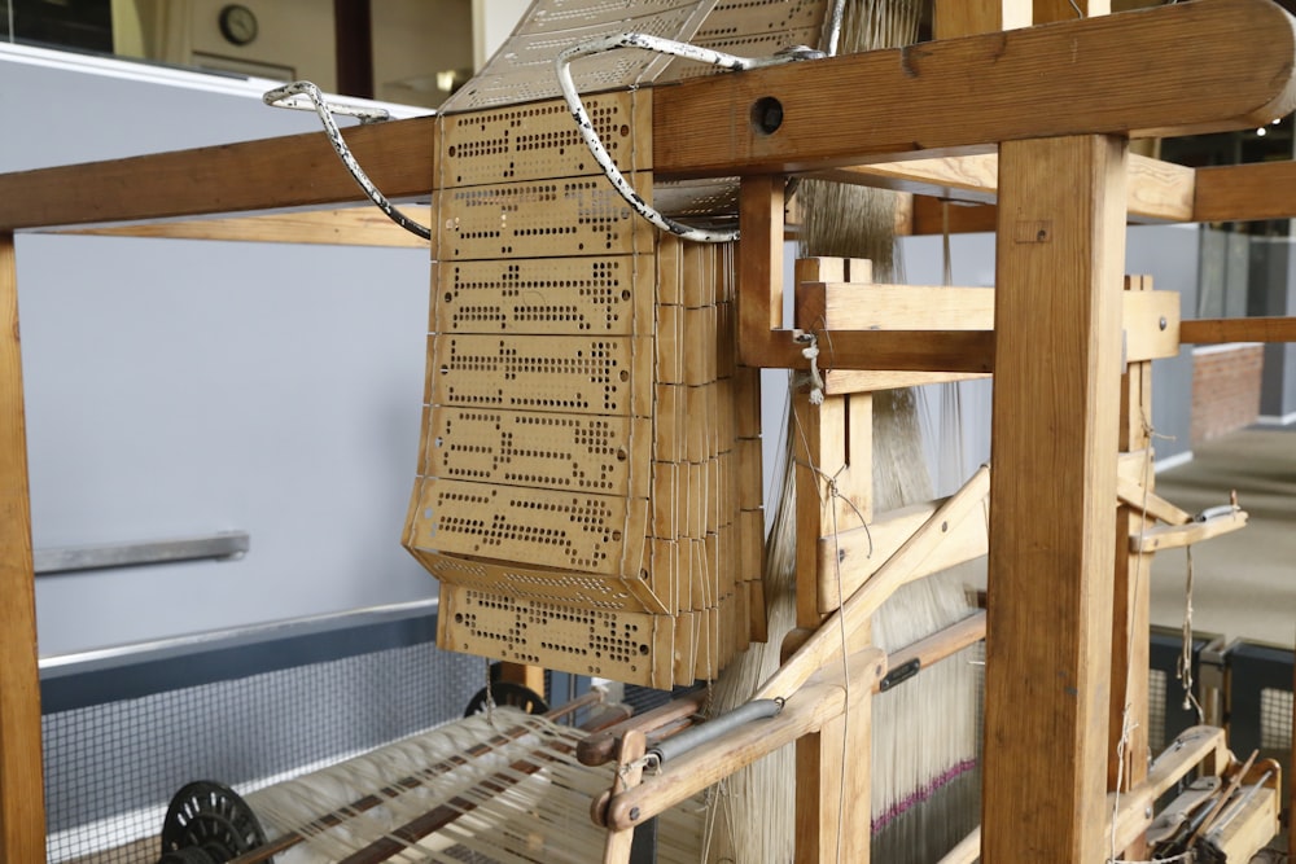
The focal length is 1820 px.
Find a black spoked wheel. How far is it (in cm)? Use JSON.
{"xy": [508, 698], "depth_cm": 262.9}
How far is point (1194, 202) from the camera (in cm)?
181.6
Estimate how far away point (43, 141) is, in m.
2.486
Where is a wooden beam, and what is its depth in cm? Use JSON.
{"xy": [959, 316], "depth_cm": 157.3}
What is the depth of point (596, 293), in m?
1.350
